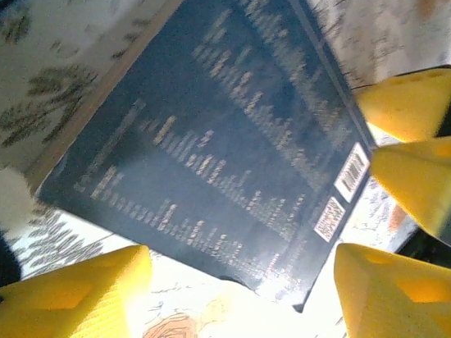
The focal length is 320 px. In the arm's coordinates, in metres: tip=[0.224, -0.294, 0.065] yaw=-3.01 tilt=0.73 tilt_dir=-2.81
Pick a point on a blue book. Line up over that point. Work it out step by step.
Blue book: at (222, 157)
Going straight down, the gripper lands at: (173, 207)
Error right in the picture ~ 0.025 m
Error up in the picture ~ 0.014 m
Picture right, in the arm's axes = (cos(yaw), sin(yaw)) = (cos(-3.01), sin(-3.01)) = (-0.991, -0.131)
Picture up, in the arm's axes = (-sin(yaw), cos(yaw)) = (0.131, -0.991)
Move = error right * picture right + error up * picture up = 0.025 * (-0.991, -0.131) + 0.014 * (0.131, -0.991) = (-0.023, -0.017) m
New position = tip + move = (0.224, -0.294) + (-0.023, -0.017) = (0.201, -0.311) m
Distance to move = sqrt((-0.023)**2 + (-0.017)**2) = 0.029 m
Already lined up (within 0.02 m)? 0.029 >= 0.02, so no
